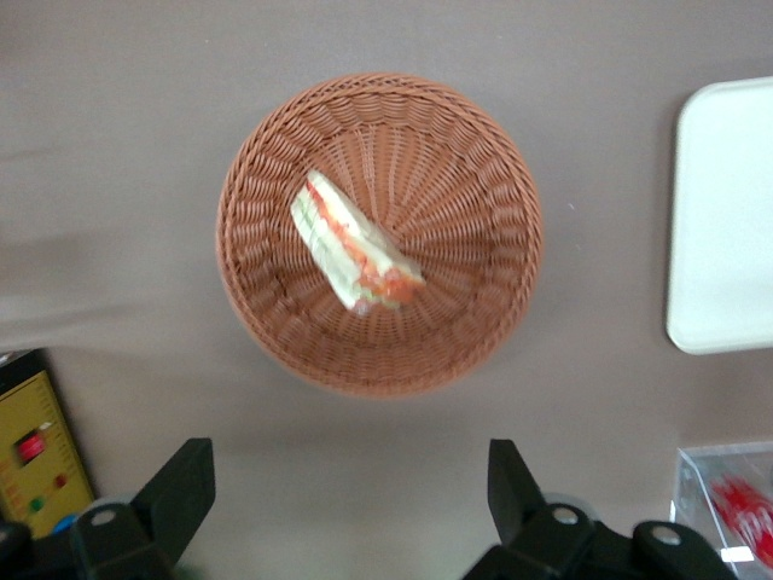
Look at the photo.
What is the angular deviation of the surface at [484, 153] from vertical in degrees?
27
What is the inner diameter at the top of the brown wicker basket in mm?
274
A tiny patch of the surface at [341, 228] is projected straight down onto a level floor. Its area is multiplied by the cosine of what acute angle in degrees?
53
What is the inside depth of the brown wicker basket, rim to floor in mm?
45
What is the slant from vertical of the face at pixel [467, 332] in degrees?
34
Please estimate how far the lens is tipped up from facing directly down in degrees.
15
